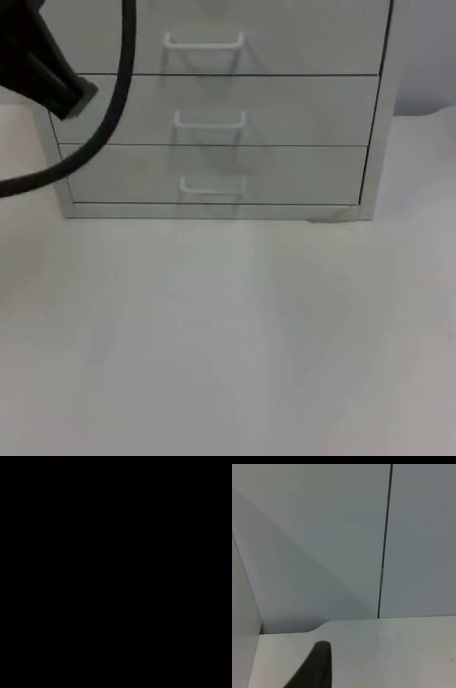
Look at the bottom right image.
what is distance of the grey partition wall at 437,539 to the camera 19.8 inches.
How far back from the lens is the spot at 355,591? 22.9 inches.
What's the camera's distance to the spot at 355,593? 23.0 inches.
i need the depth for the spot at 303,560 20.6 inches.
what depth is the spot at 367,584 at 22.5 inches.
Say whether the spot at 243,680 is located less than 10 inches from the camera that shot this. Nope.
